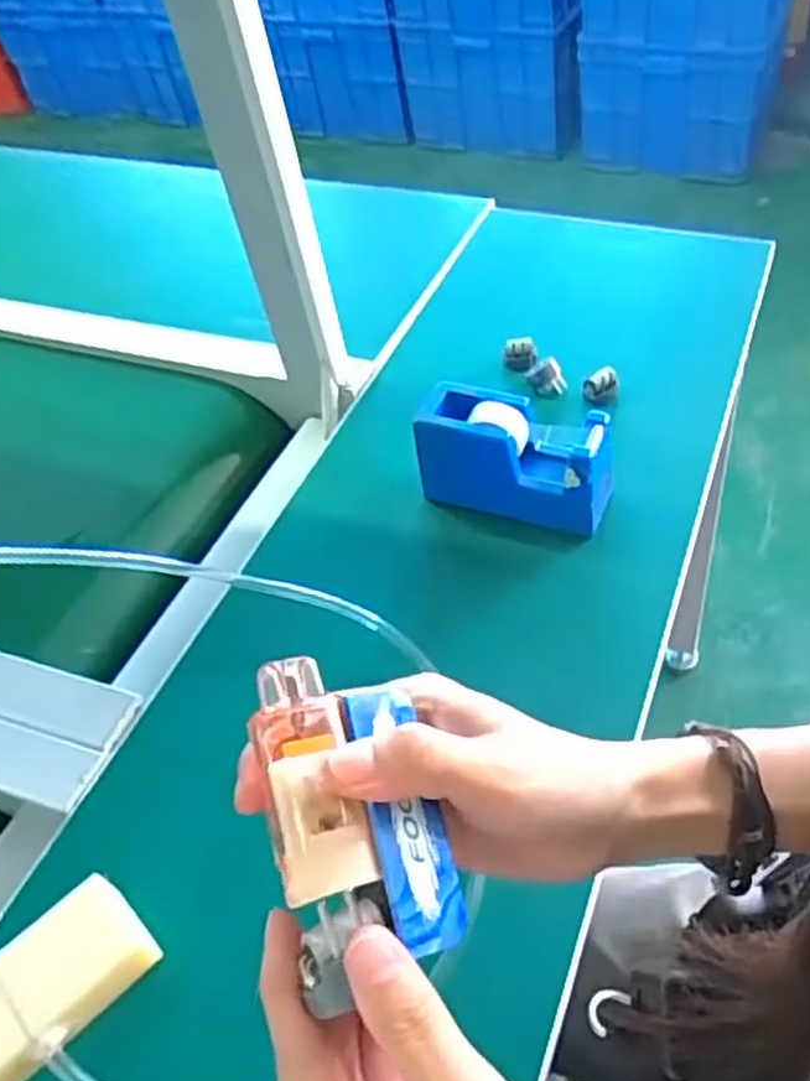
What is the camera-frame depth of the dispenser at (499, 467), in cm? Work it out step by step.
Edges: (414, 442), (613, 477)
Physical size across the line of sight ≈ 14.5 cm
Size in pixels = √((613 - 414)² + (477 - 442)²) = 202 px
Focal length ≈ 860 px
Depth = focal length · physical size / size in pixels = 860 · 14.5 / 202 = 61.7 cm
